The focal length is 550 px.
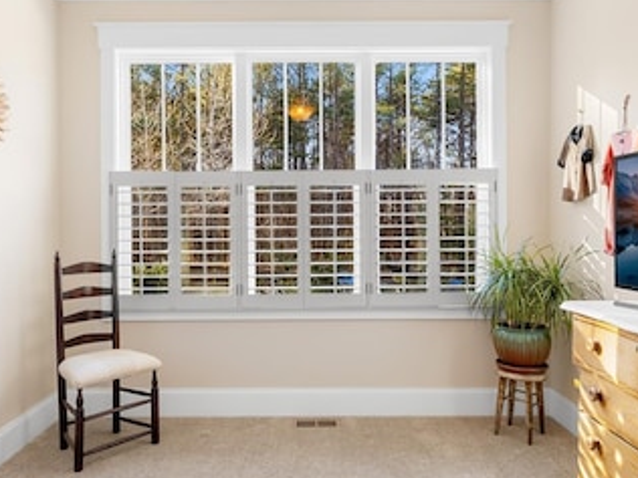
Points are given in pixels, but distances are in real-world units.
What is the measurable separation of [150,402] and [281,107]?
6.59ft

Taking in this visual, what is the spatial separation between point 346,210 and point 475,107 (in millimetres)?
1128

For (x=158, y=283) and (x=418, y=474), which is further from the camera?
(x=158, y=283)

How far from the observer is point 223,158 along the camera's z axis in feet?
11.9

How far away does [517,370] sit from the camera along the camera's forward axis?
3100 mm

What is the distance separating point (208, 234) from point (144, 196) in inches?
19.3

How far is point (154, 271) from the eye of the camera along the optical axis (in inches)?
139

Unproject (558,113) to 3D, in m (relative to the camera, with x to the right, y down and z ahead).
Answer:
(1.49, -0.78, 3.45)

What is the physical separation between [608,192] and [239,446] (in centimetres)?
239

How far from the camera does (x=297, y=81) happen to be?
365 centimetres

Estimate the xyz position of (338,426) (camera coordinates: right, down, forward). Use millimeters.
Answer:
(114, 1151, 3395)

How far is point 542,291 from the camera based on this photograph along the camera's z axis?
10.1 ft

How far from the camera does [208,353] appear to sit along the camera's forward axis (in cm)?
356

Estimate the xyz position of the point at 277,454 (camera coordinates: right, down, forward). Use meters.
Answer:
(-0.23, 1.17, 2.98)

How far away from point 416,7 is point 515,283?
72.8 inches

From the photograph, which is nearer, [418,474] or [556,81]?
[418,474]

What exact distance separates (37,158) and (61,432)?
1587 mm

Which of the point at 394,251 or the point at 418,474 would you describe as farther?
the point at 394,251

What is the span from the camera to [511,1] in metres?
3.55

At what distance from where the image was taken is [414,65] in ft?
12.1

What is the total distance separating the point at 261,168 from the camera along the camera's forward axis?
3.63m
